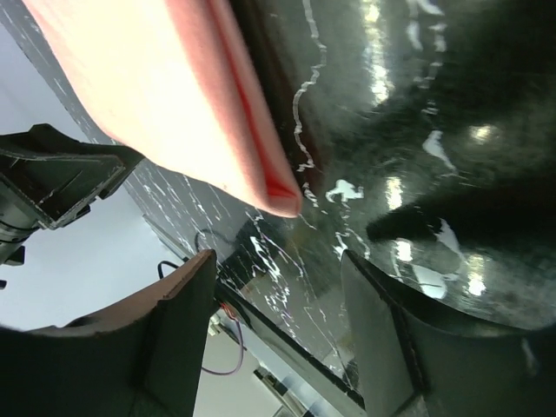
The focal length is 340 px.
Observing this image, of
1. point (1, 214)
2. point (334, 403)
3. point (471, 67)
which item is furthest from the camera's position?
point (334, 403)

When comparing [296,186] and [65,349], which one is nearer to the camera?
[65,349]

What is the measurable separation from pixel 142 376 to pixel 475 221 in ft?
0.310

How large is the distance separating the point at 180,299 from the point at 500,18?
9.8 centimetres

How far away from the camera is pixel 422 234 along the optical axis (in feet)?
0.386

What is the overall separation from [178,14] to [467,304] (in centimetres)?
14.0

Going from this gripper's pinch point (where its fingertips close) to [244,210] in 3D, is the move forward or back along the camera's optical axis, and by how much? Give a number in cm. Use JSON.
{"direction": "forward", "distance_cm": 9.1}

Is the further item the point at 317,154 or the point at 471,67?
the point at 317,154

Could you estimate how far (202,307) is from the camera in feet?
0.400

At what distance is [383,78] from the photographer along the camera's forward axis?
0.293 feet

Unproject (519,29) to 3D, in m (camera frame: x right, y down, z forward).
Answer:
(0.044, -0.034, 0.062)

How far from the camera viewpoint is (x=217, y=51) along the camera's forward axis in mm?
113

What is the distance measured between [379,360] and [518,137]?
0.215ft

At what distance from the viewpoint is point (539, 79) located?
6.4 cm

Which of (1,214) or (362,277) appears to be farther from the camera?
(1,214)

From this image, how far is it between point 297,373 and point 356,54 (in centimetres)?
57.0

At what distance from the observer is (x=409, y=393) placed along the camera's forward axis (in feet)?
0.233

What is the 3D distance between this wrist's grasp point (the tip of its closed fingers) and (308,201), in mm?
32

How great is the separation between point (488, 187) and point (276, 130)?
0.084m

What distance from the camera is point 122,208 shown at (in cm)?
76.8

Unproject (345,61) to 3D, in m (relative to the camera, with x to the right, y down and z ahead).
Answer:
(0.018, -0.042, 0.095)

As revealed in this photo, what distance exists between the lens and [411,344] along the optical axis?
0.070 meters

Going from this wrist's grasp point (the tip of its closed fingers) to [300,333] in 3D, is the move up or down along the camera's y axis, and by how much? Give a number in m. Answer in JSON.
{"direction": "down", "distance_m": 0.110}

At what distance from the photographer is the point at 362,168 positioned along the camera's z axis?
119 millimetres

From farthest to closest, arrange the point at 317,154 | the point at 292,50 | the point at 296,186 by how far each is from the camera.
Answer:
1. the point at 296,186
2. the point at 317,154
3. the point at 292,50

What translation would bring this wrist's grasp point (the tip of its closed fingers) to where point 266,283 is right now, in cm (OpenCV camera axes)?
(-1.3, 5.0, 18.3)

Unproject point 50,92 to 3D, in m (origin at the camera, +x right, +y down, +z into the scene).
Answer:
(-0.411, -0.213, 0.599)
